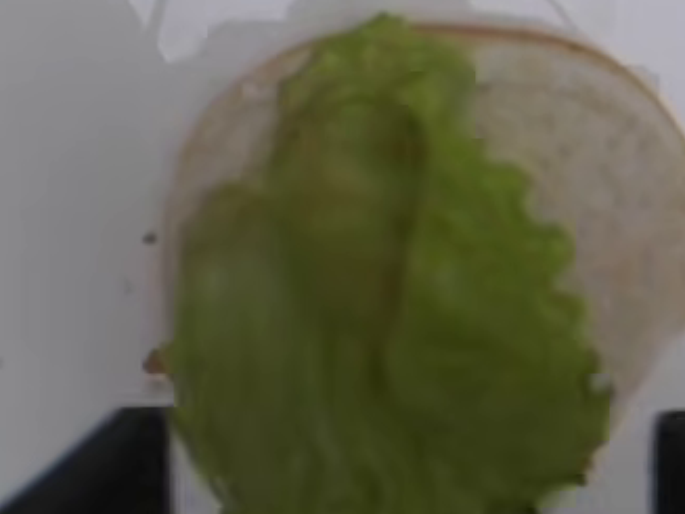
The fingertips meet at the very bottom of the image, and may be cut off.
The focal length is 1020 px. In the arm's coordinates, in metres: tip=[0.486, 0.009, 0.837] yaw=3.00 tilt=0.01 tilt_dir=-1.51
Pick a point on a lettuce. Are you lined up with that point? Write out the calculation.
Lettuce: at (378, 345)
Going straight down, the gripper lands at: (412, 435)
Gap right in the image ≈ -0.005 m
Gap up in the image ≈ 0.012 m
Image right, in the arm's axes = (cos(yaw), sin(yaw)) = (cos(3.00), sin(3.00)) = (-0.990, 0.141)
Image up, in the arm's axes = (-sin(yaw), cos(yaw)) = (-0.141, -0.990)
Move = gap right × image right + gap up × image up = -0.005 × (-0.990, 0.141) + 0.012 × (-0.141, -0.990) = (0.003, -0.013) m
Target = tip + move = (0.486, 0.009) + (0.003, -0.013) = (0.489, -0.004) m
Distance to move = √(0.003² + (-0.013)²) = 0.013 m
Lined up (within 0.02 m)? 0.013 < 0.02, so yes
